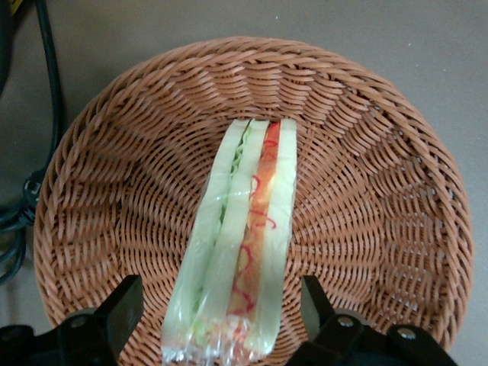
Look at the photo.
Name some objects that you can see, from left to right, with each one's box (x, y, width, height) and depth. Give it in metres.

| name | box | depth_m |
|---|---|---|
| brown wicker basket | [34, 37, 440, 328] | 0.229 |
| wrapped sandwich | [162, 120, 135, 245] | 0.127 |

